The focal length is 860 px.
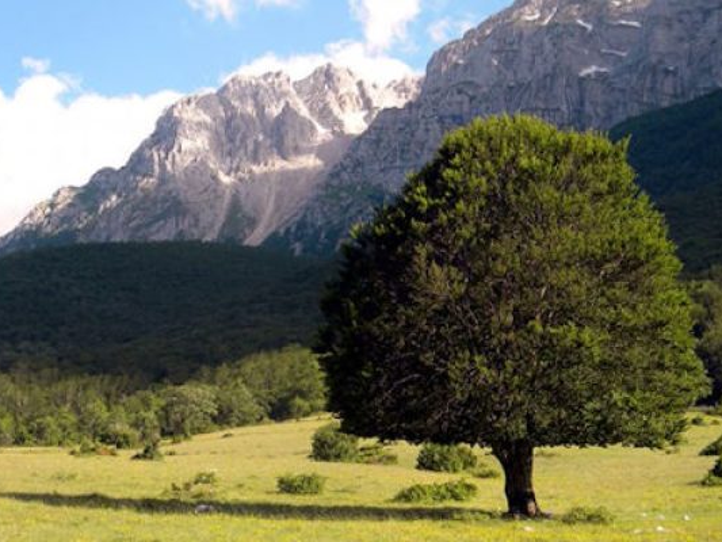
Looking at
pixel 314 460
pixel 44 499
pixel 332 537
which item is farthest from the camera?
pixel 314 460

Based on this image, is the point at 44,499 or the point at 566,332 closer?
the point at 566,332

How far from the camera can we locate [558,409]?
1189 inches

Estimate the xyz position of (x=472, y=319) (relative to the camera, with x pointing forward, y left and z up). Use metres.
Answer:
(31.07, -3.98, -1.72)

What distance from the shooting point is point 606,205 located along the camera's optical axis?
3289cm

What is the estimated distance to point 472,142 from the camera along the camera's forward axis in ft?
110

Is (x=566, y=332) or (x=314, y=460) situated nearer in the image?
(x=566, y=332)

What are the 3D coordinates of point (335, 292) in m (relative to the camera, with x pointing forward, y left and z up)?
(35.08, 1.04, -0.85)

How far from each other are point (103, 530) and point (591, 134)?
75.7ft

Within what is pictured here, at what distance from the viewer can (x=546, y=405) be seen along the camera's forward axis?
30024 millimetres

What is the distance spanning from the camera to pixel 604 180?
33141 millimetres

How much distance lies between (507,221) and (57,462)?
152ft

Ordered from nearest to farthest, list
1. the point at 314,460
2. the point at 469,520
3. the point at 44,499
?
1. the point at 469,520
2. the point at 44,499
3. the point at 314,460

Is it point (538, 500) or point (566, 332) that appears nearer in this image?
point (566, 332)

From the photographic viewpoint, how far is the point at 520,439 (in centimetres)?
3134

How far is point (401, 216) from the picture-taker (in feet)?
111

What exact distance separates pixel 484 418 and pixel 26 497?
67.1 ft

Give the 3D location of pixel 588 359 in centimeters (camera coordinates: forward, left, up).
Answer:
(2967, -775, -302)

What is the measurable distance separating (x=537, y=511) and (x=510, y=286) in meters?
8.33

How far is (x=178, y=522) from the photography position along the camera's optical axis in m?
27.8

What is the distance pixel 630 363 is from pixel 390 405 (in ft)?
28.3

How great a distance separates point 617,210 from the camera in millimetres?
33121

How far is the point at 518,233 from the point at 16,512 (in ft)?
67.4
